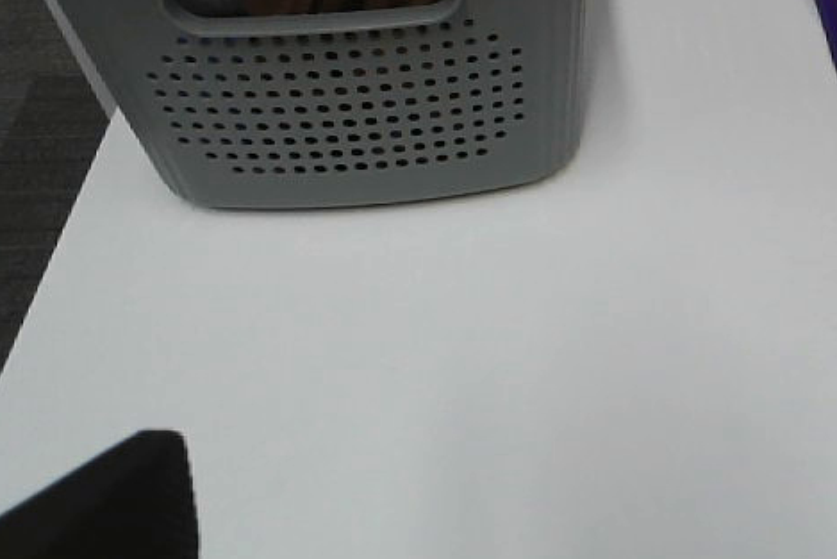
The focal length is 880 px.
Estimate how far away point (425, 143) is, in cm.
44.0
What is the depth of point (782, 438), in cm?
39.0
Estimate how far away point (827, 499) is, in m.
0.373
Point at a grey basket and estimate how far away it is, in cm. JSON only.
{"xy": [375, 106], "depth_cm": 41.4}
